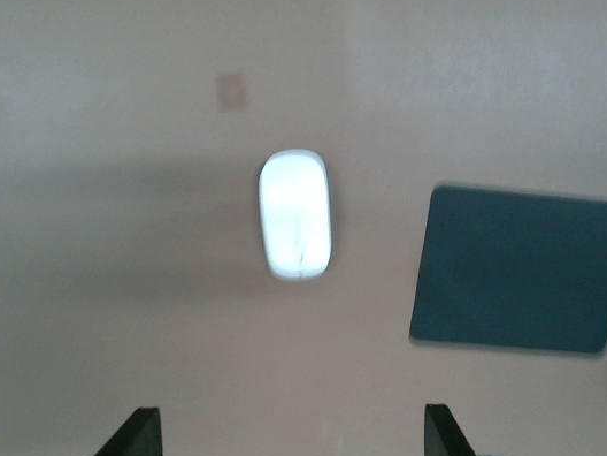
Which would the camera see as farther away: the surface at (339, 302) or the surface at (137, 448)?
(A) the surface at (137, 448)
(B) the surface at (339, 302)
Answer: B
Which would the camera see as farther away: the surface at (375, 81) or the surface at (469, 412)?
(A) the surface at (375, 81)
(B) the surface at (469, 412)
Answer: B
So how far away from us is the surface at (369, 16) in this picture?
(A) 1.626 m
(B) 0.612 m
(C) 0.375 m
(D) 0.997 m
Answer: C
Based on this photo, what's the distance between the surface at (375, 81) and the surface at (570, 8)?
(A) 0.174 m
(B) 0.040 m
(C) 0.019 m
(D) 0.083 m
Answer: A
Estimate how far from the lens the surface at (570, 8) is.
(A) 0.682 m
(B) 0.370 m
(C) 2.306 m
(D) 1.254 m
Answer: B
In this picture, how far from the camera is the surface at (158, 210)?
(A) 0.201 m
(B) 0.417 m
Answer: B
